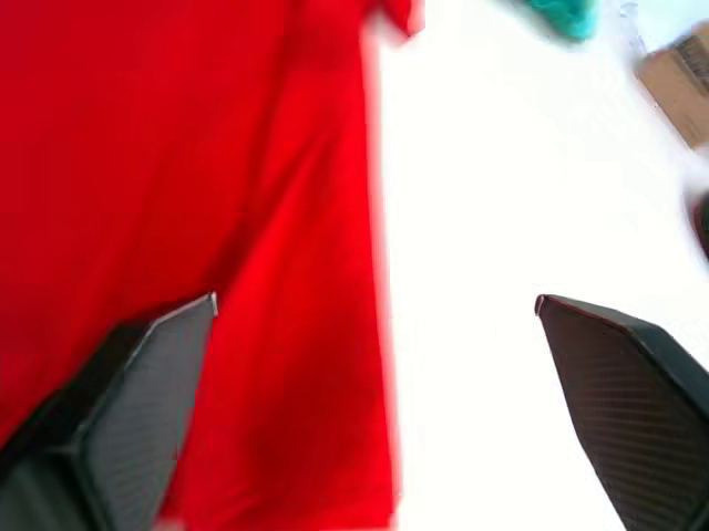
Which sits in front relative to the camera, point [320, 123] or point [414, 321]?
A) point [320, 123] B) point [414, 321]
B) point [414, 321]
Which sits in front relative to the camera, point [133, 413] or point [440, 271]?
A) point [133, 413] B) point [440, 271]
A) point [133, 413]
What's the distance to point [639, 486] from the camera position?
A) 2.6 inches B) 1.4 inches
A) 2.6 inches
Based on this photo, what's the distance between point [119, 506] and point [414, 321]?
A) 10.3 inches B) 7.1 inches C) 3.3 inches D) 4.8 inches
D) 4.8 inches
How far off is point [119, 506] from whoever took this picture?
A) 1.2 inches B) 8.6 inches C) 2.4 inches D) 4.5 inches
C) 2.4 inches
